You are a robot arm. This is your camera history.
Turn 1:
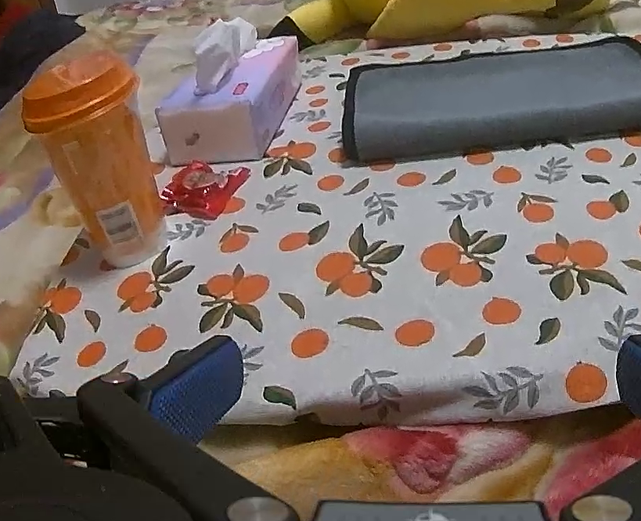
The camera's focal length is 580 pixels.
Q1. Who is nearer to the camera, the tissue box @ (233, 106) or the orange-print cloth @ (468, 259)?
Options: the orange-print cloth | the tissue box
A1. the orange-print cloth

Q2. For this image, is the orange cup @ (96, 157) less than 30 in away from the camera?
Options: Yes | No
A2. Yes

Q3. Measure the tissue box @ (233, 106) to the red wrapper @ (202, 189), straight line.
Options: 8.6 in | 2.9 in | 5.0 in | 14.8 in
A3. 2.9 in

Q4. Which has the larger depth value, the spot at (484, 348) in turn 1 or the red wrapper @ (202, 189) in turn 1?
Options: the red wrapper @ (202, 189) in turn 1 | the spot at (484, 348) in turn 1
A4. the red wrapper @ (202, 189) in turn 1

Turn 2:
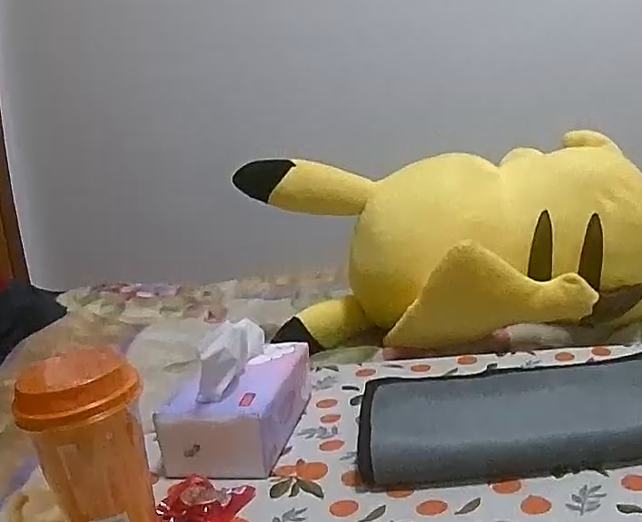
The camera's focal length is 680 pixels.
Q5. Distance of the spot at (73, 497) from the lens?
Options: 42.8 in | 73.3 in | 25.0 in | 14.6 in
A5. 14.6 in

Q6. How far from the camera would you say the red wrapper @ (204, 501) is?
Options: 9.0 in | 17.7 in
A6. 17.7 in

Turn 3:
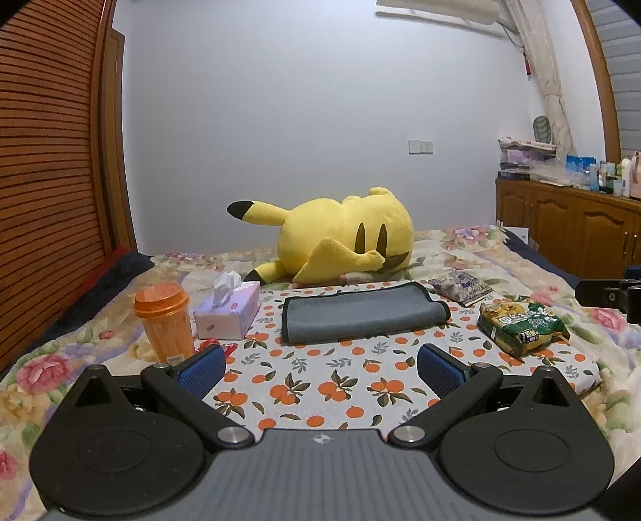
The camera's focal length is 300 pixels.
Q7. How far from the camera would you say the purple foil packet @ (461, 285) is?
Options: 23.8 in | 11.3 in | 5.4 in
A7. 23.8 in

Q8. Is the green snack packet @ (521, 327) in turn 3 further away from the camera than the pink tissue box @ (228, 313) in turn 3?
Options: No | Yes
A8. No

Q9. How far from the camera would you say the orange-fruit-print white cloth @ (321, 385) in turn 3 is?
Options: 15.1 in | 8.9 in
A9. 15.1 in

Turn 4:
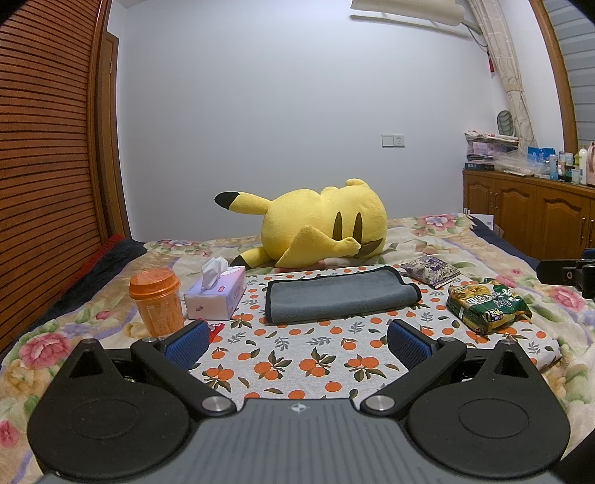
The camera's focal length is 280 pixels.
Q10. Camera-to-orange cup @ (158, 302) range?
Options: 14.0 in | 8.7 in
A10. 14.0 in

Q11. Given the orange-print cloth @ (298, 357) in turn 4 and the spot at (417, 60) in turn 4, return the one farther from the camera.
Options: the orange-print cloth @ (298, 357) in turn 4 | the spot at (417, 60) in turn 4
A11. the spot at (417, 60) in turn 4

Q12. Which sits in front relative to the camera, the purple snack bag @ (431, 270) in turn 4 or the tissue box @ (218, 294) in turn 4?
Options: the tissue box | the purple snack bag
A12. the tissue box

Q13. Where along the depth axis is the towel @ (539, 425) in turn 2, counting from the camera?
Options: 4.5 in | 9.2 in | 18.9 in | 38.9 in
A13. 18.9 in

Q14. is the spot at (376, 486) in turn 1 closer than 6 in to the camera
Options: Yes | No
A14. No

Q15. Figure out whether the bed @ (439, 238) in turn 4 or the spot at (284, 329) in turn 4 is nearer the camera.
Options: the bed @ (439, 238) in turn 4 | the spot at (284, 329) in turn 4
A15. the spot at (284, 329) in turn 4

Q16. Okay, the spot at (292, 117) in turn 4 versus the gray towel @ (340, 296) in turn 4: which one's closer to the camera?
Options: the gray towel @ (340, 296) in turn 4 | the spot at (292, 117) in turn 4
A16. the gray towel @ (340, 296) in turn 4

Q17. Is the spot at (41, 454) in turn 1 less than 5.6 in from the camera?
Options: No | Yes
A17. Yes

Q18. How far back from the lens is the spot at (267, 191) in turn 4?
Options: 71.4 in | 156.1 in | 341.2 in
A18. 71.4 in

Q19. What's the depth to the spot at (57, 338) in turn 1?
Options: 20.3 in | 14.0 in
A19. 14.0 in

